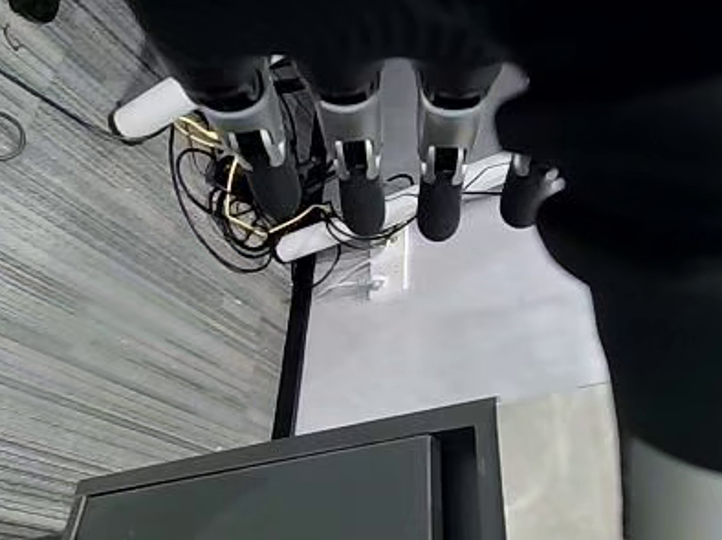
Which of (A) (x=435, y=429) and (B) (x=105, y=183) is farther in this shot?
(B) (x=105, y=183)

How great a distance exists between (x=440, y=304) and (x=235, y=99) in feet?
2.738

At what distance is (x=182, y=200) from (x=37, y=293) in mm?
304

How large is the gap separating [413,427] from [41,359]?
60.0 centimetres

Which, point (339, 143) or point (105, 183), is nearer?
point (339, 143)

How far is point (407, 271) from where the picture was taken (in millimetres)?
1006

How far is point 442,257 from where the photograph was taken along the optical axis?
3.233ft

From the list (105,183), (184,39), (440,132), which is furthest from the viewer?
(105,183)

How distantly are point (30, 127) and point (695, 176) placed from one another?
0.926 m

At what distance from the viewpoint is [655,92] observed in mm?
50

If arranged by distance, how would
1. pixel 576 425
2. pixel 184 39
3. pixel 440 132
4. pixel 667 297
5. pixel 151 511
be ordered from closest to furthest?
pixel 667 297 < pixel 184 39 < pixel 440 132 < pixel 576 425 < pixel 151 511

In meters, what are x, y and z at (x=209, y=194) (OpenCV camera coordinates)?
(-0.268, -0.133, 1.073)

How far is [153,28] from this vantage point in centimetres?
8.1

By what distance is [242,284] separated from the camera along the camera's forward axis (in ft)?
3.593

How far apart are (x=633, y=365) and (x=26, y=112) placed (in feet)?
3.034

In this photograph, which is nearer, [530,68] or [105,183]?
[530,68]

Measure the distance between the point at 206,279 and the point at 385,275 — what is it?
1.018 feet

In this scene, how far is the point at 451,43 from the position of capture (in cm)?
7.0

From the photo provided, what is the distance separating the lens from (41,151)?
83.3 cm

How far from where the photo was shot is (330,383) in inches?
38.12

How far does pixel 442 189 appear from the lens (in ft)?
0.526

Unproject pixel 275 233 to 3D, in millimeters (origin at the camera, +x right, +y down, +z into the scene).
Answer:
(-166, -71, 1167)

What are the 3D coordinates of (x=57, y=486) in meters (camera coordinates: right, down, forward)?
(-0.371, 0.269, 0.730)
